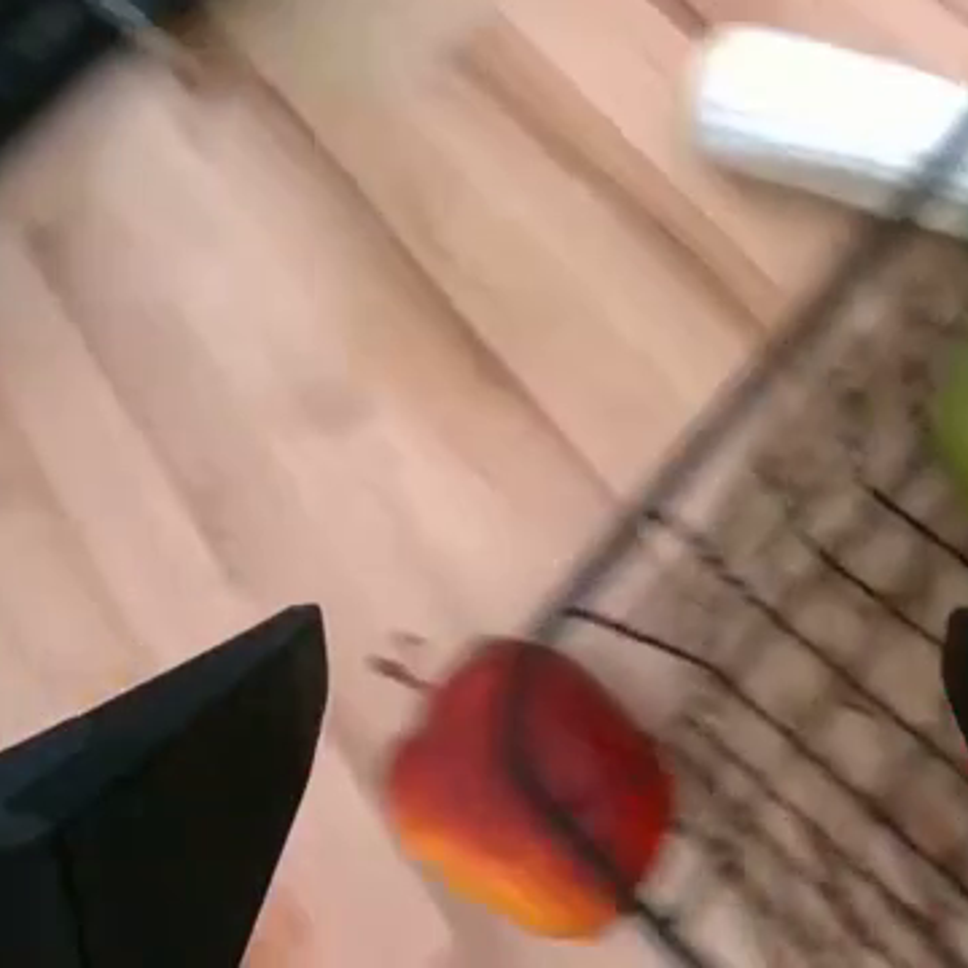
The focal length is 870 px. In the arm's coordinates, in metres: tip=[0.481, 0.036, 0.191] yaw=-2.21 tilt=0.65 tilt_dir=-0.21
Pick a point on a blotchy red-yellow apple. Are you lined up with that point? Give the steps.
Blotchy red-yellow apple: at (474, 829)
Going straight down, the gripper lands at: (769, 669)
Offset right in the picture ≈ -0.075 m
Offset up in the picture ≈ -0.043 m
Picture right, in the arm's axes = (cos(yaw), sin(yaw)) = (cos(-2.21), sin(-2.21)) = (-0.597, -0.803)
Picture up, in the arm's axes = (-sin(yaw), cos(yaw)) = (0.803, -0.597)
Move = offset right × picture right + offset up × picture up = -0.075 × (-0.597, -0.803) + (-0.043) × (0.803, -0.597) = (0.010, 0.086) m
Target = tip + move = (0.481, 0.036) + (0.010, 0.086) = (0.491, 0.122) m
Length of the move = √(0.010² + 0.086²) = 0.087 m
Lined up (within 0.02 m)? 0.087 ≥ 0.02, so no
